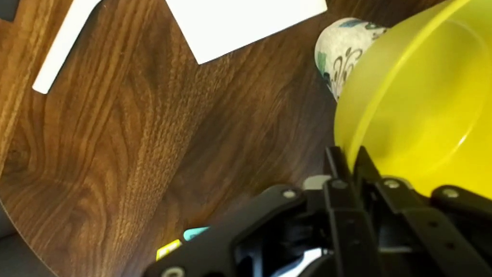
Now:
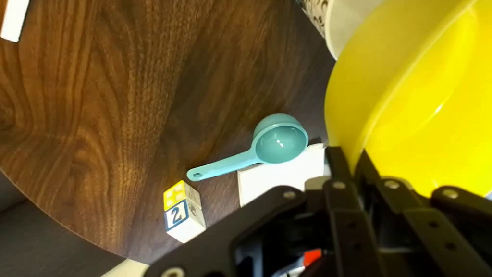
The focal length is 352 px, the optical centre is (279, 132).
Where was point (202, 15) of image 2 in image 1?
[221, 86]
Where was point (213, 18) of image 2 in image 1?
[231, 90]
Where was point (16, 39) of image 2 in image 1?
[45, 91]
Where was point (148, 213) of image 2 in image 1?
[138, 269]
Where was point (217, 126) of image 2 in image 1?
[221, 190]
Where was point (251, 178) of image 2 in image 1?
hidden
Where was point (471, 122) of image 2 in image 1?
hidden
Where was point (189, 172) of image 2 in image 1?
[185, 233]
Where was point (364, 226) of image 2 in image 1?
on the gripper
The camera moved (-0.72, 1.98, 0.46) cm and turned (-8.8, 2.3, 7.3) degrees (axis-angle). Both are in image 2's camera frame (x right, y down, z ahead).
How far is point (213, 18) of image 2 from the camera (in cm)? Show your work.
Same point in image 1: (231, 90)
Lens distortion: small
With the camera's turn undone = (231, 90) rotated by (8.8, -2.3, -7.3) degrees = (206, 41)
Parallax in y = 41 - 18 = 23 px
Pixels from centre = 41 - 132 = -91 px
Depth = (focal length * move down - pixels from centre * move ahead) / parallax = (352 * 1.98 - (-91) * 0.46) / 23 = (696.96 - (-41.86)) / 23 = 738.82 / 23 = 32.1 cm
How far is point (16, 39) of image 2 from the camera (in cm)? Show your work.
Same point in image 1: (45, 91)
Lens distortion: small
With the camera's turn undone = (45, 91) rotated by (8.8, -2.3, -7.3) degrees = (11, 66)
Parallax in y = 66 - 39 = 27 px
Pixels from centre = 66 - 132 = -66 px
Depth = (focal length * move down - pixels from centre * move ahead) / parallax = (352 * 1.98 - (-66) * 0.46) / 27 = (696.96 - (-30.36)) / 27 = 727.32 / 27 = 26.9 cm
